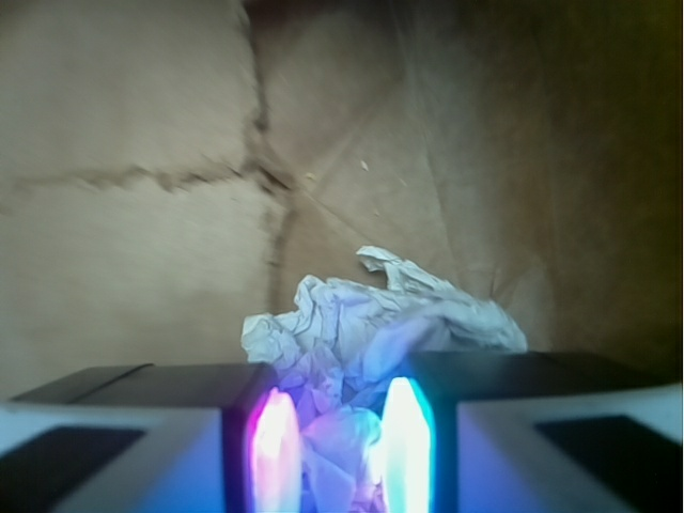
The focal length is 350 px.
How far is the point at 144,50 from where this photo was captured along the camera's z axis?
9.5 centimetres

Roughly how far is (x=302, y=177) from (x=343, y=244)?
2.2 cm

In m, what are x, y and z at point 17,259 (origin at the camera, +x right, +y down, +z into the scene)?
(-0.080, -0.001, 0.085)

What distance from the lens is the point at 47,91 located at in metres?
0.090

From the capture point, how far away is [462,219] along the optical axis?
0.106m

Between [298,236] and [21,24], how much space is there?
104mm

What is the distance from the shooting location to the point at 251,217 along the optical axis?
0.097m

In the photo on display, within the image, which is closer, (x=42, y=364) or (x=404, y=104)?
(x=42, y=364)

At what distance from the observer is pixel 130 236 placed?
0.091 m

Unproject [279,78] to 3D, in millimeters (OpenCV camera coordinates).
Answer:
(-13, -50, 96)

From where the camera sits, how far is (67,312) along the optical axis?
8.7 cm

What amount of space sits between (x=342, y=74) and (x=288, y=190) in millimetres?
39

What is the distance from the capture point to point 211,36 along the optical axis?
9.9cm

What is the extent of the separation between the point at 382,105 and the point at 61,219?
0.311 ft

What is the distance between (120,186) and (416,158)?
84 millimetres

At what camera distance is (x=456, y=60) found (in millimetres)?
101

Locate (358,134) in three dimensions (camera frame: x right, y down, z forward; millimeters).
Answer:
(10, -37, 103)

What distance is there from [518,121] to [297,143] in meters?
0.063

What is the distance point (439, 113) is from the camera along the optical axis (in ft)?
0.346
